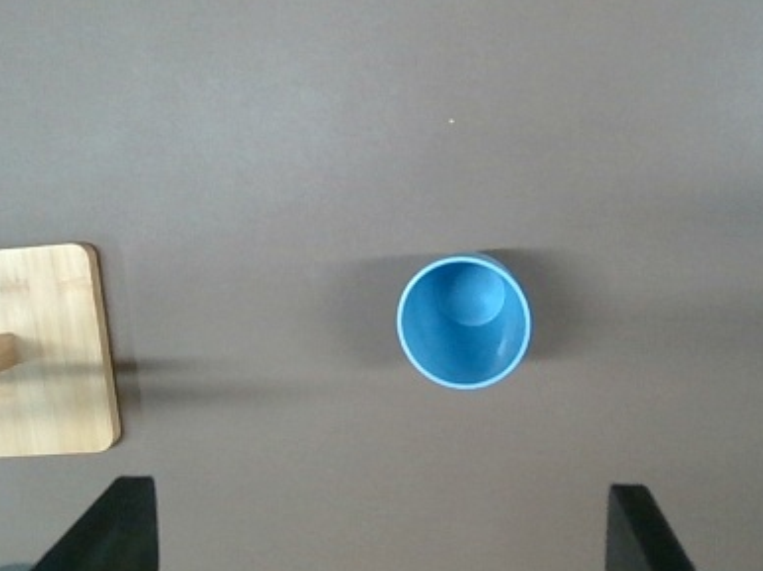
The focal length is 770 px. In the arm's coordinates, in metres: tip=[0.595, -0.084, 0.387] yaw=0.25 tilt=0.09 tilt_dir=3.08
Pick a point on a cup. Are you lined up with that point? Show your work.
Cup: pixel (461, 307)
Going straight down, the gripper lands at: (462, 290)
Gap right in the picture ~ -0.001 m
Gap up in the picture ~ -0.012 m
Picture right, in the arm's axes = (cos(yaw), sin(yaw)) = (cos(0.25), sin(0.25)) = (0.969, 0.247)
Picture up, in the arm's axes = (-sin(yaw), cos(yaw)) = (-0.247, 0.969)
Move = gap right * picture right + gap up * picture up = -0.001 * (0.969, 0.247) + (-0.012) * (-0.247, 0.969) = (0.002, -0.012) m
Target = tip + move = (0.595, -0.084) + (0.002, -0.012) = (0.597, -0.096) m
Distance to move = sqrt(0.002**2 + (-0.012)**2) = 0.012 m
Lined up (within 0.02 m)? 0.012 < 0.02, so yes
